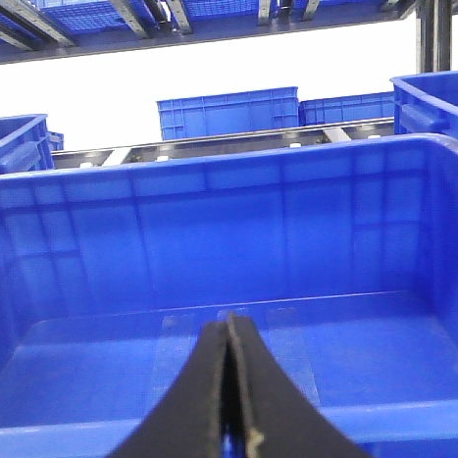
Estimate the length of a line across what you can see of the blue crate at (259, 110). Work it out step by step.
Physical span ≈ 43.0 cm
Edges: (160, 120), (298, 106)
Span in pixels = sqrt((298 - 160)^2 + (120 - 106)^2) = 139 px
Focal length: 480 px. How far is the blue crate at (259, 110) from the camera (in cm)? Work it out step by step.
Distance from the camera = focal length * physical span / span in pixels = 480 * 43.0 / 139 = 148.5 cm
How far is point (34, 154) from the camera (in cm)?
69.9
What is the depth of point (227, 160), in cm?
43.9
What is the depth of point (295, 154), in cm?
43.6
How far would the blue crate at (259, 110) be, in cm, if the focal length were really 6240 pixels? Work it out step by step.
Distance from the camera = focal length * physical span / span in pixels = 6240 * 43.0 / 139 = 1930.4 cm
